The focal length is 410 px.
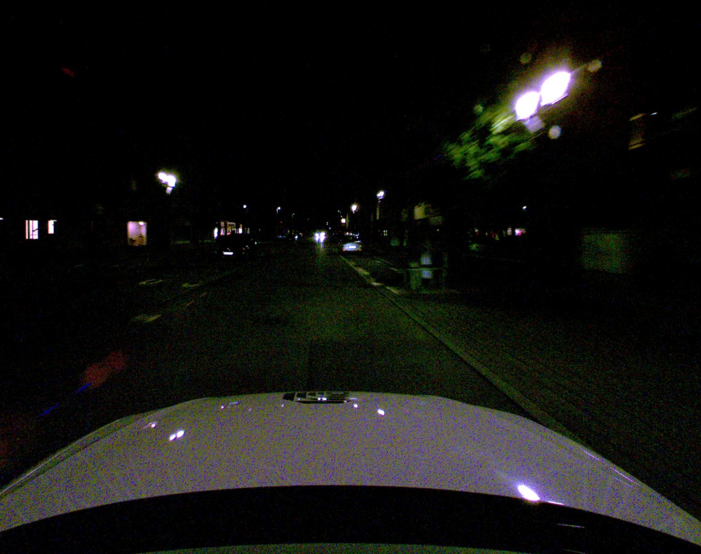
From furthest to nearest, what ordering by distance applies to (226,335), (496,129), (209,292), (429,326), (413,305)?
1. (209,292)
2. (496,129)
3. (413,305)
4. (429,326)
5. (226,335)

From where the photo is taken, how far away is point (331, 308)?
8.99 metres

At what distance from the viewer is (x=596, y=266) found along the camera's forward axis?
10725mm

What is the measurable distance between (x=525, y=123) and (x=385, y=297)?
508cm

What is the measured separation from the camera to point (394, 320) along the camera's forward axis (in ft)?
25.5

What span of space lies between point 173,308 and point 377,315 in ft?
14.8

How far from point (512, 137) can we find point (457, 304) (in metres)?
5.99

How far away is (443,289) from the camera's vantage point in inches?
437

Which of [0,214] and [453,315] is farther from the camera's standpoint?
[0,214]

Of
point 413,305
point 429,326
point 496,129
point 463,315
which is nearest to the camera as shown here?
point 429,326

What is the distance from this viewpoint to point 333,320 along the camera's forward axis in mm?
7698

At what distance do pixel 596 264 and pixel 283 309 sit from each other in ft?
25.4

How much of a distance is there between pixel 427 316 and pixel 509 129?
22.3 feet

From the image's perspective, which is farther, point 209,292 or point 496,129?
point 209,292

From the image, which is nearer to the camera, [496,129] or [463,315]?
[463,315]

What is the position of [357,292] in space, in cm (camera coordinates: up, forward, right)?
(-42, 1146, 18)

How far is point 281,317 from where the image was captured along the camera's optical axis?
796cm

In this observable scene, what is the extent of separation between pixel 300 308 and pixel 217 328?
7.60 ft

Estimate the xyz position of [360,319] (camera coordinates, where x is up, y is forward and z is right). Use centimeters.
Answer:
(-78, 774, 17)

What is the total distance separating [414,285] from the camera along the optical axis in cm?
1186

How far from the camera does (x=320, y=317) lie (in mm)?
7897

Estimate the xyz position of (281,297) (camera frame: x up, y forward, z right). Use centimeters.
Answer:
(-53, 1059, -179)

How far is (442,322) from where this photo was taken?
7.46 metres
